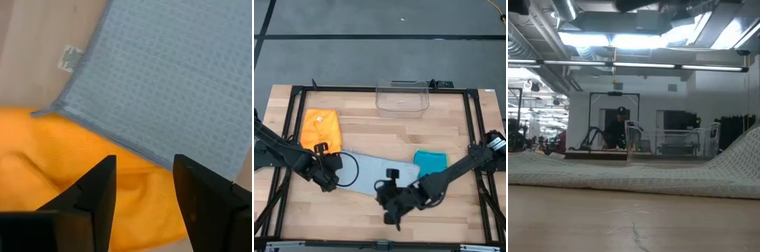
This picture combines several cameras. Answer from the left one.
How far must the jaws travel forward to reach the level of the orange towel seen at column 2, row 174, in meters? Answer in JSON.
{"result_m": 0.099}
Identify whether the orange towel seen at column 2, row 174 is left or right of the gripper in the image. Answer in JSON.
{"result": "left"}
